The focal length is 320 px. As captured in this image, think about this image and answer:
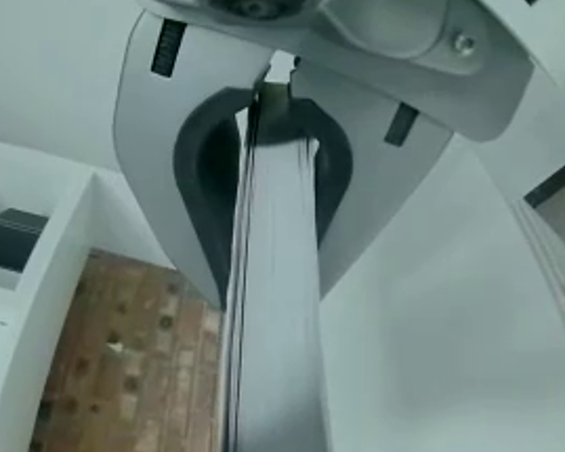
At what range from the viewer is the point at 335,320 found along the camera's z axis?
1.977ft

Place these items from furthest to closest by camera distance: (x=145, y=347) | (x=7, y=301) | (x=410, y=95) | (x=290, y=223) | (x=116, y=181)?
(x=145, y=347), (x=116, y=181), (x=7, y=301), (x=290, y=223), (x=410, y=95)

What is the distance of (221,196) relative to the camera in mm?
115

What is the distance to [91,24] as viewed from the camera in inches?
25.12

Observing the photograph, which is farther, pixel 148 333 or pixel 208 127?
pixel 148 333

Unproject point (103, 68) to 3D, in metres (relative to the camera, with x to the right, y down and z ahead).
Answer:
(-0.425, -0.412, 0.717)

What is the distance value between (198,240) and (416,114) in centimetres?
7.8

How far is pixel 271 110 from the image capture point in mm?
126

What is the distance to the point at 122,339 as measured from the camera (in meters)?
0.635

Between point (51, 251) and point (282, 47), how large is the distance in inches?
18.35

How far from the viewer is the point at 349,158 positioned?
9.4 cm

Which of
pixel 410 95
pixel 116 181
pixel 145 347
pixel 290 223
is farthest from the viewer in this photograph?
pixel 145 347

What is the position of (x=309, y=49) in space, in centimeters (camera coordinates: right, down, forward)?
(0.7, -4.4, 7.8)

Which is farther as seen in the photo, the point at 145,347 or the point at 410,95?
the point at 145,347

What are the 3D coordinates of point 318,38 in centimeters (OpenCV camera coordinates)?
(0.9, -4.5, 7.6)

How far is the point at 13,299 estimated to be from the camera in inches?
13.11

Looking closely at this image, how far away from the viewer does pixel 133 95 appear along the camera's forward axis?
85 mm

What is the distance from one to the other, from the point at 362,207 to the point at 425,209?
1.473ft

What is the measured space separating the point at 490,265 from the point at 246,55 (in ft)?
1.307

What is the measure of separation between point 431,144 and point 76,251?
63.2cm

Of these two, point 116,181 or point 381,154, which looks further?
point 116,181

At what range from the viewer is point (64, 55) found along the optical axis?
0.675m

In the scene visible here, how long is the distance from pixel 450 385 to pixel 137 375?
60.7 cm
